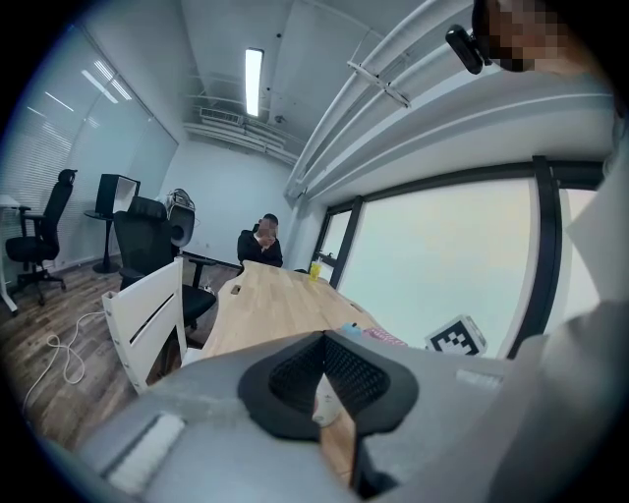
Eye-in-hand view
If I drew a straight line from the surface at x=257, y=233 to the surface at x=296, y=237, how long would it be?

approximately 4.9 feet

Can you tell how far the surface at x=244, y=209 is from the camera?

approximately 9.9 feet

Tell me how far into the scene the surface at x=269, y=126 sits, measured from the camera.

approximately 7.8 feet

Looking at this photo, would you say the surface at x=193, y=315 is nearer to the camera than the surface at x=257, y=233?

yes

How far from the surface at x=309, y=252 is the surface at x=269, y=126?

approximately 9.0 feet

The surface at x=296, y=237 — depth?

approximately 9.9 feet

Pick the nearer of the surface at x=309, y=252 and the surface at x=384, y=152.

the surface at x=384, y=152

